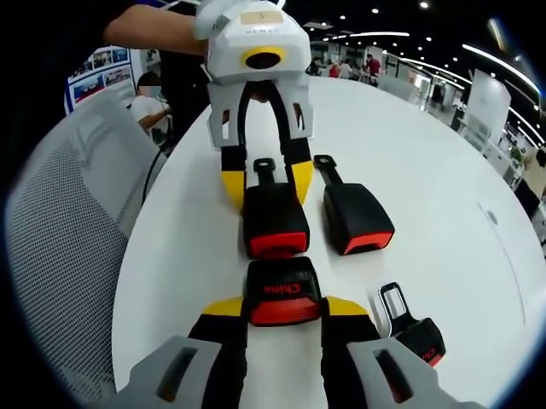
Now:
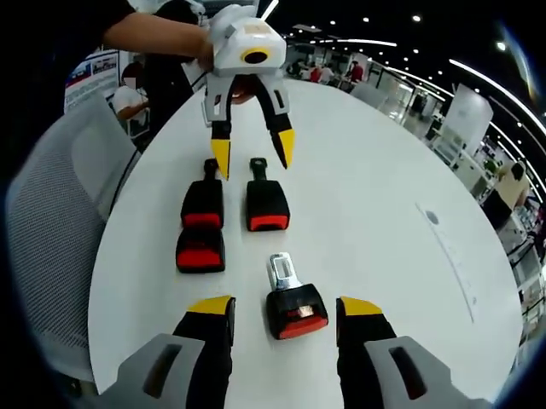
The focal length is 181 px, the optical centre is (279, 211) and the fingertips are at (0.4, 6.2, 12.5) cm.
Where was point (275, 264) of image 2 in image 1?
[387, 297]
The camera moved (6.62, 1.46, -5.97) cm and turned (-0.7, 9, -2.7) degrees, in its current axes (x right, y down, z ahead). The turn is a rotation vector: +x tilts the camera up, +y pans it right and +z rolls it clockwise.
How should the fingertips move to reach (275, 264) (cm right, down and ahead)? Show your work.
Same point in image 1: (387, 297)
Lens distortion: too large to triangulate
Depth by eye: about 18.7 cm
Right of the camera: about -0.3 cm
Down from the camera: about 5.6 cm
From the fingertips = (right, down, depth) - fingertips = (-0.3, 5.6, 18.7) - (0.4, 6.2, 12.5) = (-0.7, -0.6, 6.2) cm
Between the fingers? no
